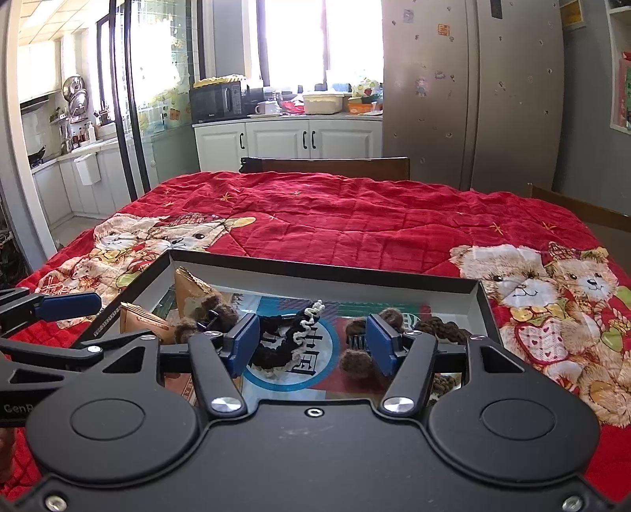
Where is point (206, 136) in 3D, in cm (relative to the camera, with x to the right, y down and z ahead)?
(-78.2, -81.2, 194.1)

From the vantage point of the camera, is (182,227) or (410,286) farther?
(182,227)

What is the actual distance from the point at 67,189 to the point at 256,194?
3539 millimetres

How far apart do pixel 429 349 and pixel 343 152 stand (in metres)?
1.764

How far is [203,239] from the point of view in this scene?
1.306 feet

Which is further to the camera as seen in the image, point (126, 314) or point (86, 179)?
point (86, 179)

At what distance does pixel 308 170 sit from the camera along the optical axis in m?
0.782

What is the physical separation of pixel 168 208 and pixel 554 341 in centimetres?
61.6

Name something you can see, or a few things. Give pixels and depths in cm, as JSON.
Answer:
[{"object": "shallow box", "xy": [327, 273], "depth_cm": 26.6}]

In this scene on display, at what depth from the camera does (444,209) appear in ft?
1.504

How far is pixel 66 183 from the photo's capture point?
2.500m

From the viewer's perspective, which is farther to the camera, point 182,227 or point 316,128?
point 316,128

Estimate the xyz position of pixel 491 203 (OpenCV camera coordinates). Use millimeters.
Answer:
(335, -84, 476)

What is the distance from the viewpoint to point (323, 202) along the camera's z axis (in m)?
0.477

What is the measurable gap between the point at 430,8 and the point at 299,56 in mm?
1277

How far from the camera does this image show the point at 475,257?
32.9 cm

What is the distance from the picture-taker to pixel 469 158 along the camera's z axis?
1.188 m

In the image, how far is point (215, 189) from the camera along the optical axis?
570 mm
